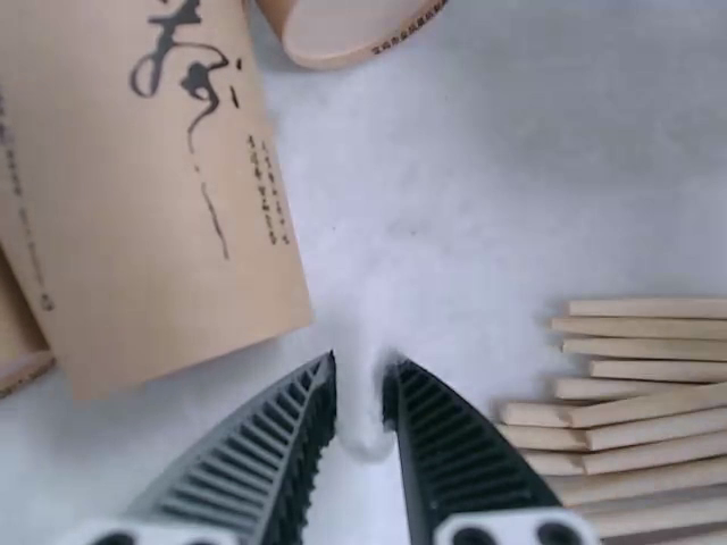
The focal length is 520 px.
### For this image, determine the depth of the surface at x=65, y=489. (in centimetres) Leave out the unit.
15.4

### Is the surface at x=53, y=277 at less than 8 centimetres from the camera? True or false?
false

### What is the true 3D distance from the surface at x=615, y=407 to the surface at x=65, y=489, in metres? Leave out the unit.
0.160

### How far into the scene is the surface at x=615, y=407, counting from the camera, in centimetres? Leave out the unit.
14.2

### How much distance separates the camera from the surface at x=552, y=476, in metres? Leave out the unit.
0.144

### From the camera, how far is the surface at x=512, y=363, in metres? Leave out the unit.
0.149

